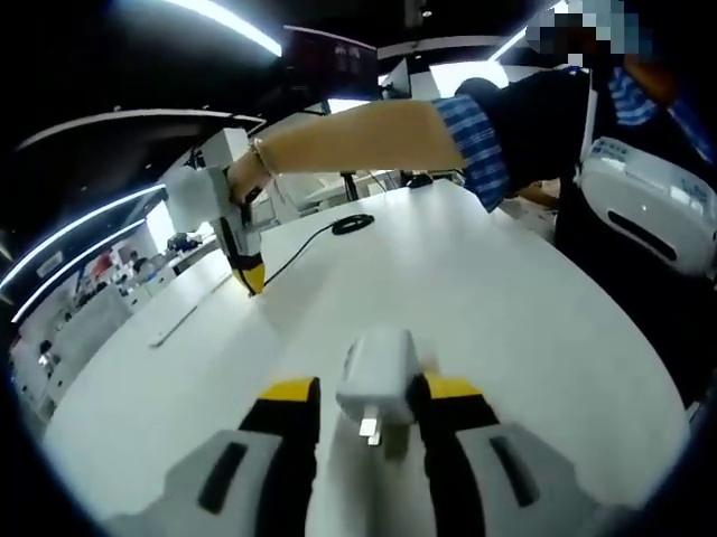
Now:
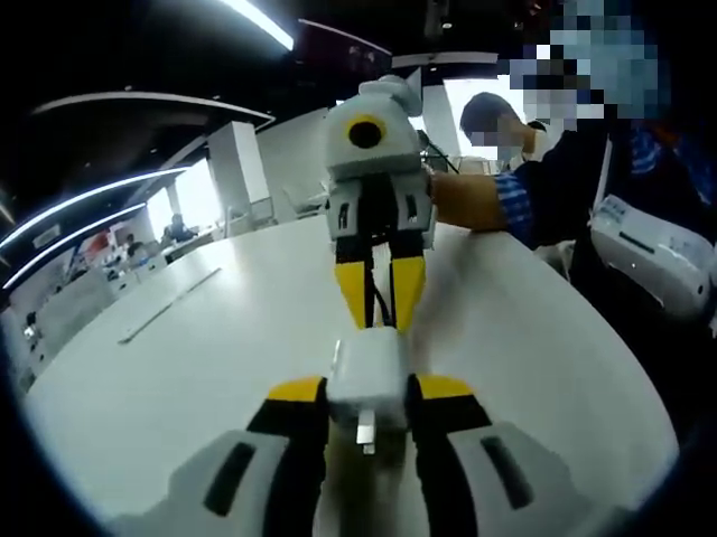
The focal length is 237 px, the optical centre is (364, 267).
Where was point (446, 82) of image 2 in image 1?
[432, 68]
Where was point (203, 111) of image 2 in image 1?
[194, 121]
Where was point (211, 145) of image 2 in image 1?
[205, 154]
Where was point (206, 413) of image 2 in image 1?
[254, 387]
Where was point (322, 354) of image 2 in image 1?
[351, 323]
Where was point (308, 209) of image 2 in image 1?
[309, 206]
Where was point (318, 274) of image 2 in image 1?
[335, 262]
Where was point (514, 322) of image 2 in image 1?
[508, 282]
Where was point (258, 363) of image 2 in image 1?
[295, 338]
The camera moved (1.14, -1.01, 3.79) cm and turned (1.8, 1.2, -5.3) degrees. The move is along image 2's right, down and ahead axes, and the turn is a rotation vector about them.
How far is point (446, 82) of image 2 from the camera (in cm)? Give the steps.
Same point in image 1: (432, 68)
Lens distortion: too large to triangulate
Estimated depth: about 333.0 cm
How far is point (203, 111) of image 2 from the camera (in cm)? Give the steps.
Same point in image 1: (194, 121)
Lens distortion: too large to triangulate
Estimated depth: about 251.6 cm
